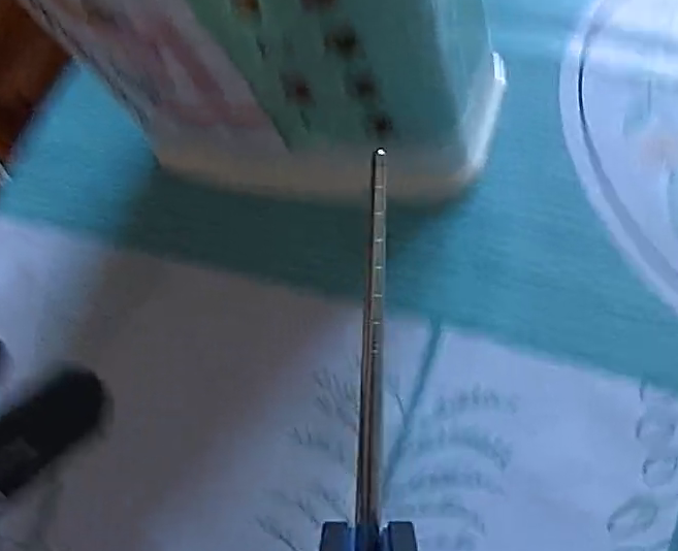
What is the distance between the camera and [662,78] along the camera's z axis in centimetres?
19.5

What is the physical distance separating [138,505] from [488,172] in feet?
0.520

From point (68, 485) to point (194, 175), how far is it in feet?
0.407

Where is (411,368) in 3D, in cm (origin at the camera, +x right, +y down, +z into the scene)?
(2.1, 2.7, 18.5)

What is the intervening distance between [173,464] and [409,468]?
0.077 m

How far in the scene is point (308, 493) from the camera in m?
0.181

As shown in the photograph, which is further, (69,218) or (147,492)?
(69,218)

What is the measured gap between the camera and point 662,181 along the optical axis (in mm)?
181

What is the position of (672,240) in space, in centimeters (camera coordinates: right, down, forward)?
(10.0, -1.3, 17.3)

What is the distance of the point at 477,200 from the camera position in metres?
0.200

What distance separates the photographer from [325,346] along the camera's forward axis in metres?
0.197

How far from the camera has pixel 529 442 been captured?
0.164 metres

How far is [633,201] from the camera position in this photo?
18.2 centimetres

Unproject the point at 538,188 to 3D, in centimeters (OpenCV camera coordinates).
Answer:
(6.3, -2.9, 19.5)

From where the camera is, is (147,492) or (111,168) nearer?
(147,492)

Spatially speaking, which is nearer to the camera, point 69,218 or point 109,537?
point 109,537

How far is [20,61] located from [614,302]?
0.416 m

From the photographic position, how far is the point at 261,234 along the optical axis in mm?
219

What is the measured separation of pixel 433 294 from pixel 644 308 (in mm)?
64

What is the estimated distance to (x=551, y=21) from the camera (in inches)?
8.54

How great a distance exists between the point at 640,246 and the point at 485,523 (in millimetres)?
94
